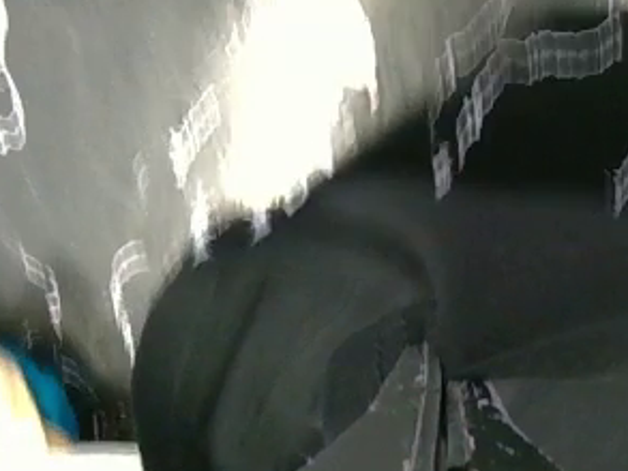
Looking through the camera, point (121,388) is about 30.0 centimetres away.
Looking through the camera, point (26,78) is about 25.6 centimetres away.
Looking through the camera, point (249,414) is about 29.6 centimetres away.
